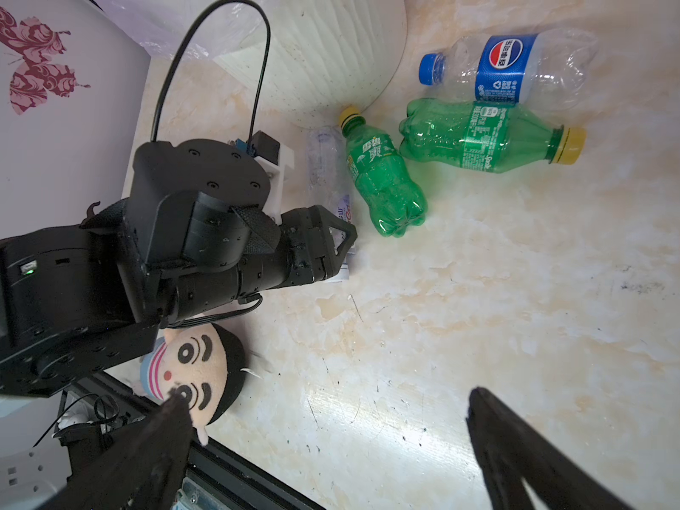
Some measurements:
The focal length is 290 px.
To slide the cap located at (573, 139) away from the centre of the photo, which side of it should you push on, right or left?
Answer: left
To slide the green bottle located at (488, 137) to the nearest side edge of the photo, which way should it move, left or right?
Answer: right
